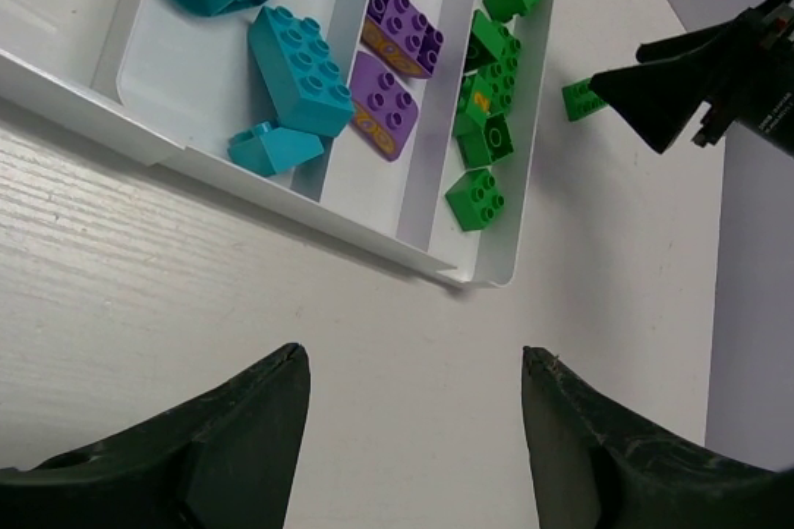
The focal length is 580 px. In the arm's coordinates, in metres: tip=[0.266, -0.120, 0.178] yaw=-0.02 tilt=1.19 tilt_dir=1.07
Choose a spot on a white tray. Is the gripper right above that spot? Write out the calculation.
White tray: pixel (85, 43)
Spot straight below the gripper: (151, 350)
Offset right in the picture ~ -0.036 m
Offset up in the picture ~ 0.129 m
Picture right, in the arm's axes = (cos(yaw), sin(yaw)) = (cos(-0.02), sin(-0.02)) = (1.000, -0.020)
Picture up, in the arm's axes = (-sin(yaw), cos(yaw)) = (0.020, 1.000)
Move = offset right * picture right + offset up * picture up = -0.036 * (1.000, -0.020) + 0.129 * (0.020, 1.000) = (-0.033, 0.130) m
New position = tip + move = (0.266, -0.120) + (-0.033, 0.130) = (0.233, 0.010) m
Distance to move = sqrt((-0.033)**2 + 0.130**2) = 0.134 m
Lined up (within 0.02 m)? 0.134 >= 0.02, so no
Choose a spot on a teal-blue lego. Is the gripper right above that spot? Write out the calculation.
Teal-blue lego: pixel (309, 94)
Spot straight below the gripper: (151, 350)
Offset right in the picture ~ 0.043 m
Offset up in the picture ~ 0.117 m
Picture right, in the arm's axes = (cos(yaw), sin(yaw)) = (cos(-0.02), sin(-0.02)) = (1.000, -0.020)
Picture up, in the arm's axes = (-sin(yaw), cos(yaw)) = (0.020, 1.000)
Move = offset right * picture right + offset up * picture up = 0.043 * (1.000, -0.020) + 0.117 * (0.020, 1.000) = (0.045, 0.116) m
New position = tip + move = (0.266, -0.120) + (0.045, 0.116) = (0.311, -0.004) m
Distance to move = sqrt(0.045**2 + 0.116**2) = 0.124 m
Lined up (within 0.02 m)? 0.124 >= 0.02, so no
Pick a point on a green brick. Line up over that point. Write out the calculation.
Green brick: pixel (476, 200)
Spot straight below the gripper: (151, 350)
Offset right in the picture ~ 0.196 m
Offset up in the picture ~ 0.100 m
Picture right, in the arm's axes = (cos(yaw), sin(yaw)) = (cos(-0.02), sin(-0.02)) = (1.000, -0.020)
Picture up, in the arm's axes = (-sin(yaw), cos(yaw)) = (0.020, 1.000)
Move = offset right * picture right + offset up * picture up = 0.196 * (1.000, -0.020) + 0.100 * (0.020, 1.000) = (0.198, 0.096) m
New position = tip + move = (0.266, -0.120) + (0.198, 0.096) = (0.464, -0.024) m
Distance to move = sqrt(0.198**2 + 0.096**2) = 0.220 m
Lined up to begin with (within 0.02 m)? 0.220 >= 0.02, so no
